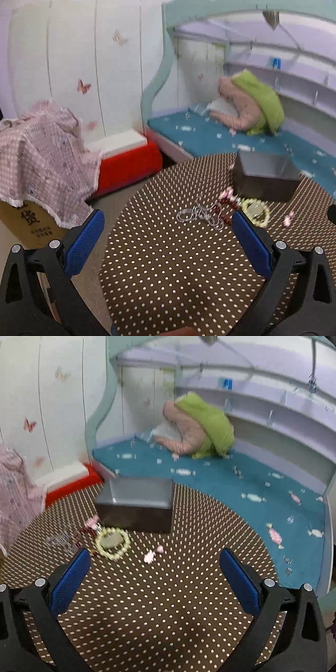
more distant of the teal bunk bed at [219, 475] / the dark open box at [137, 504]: teal bunk bed
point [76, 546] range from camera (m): 0.263
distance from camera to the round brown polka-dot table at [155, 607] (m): 0.195
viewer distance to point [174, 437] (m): 1.309
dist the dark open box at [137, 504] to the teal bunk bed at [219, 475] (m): 0.933
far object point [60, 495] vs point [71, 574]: point [60, 495]
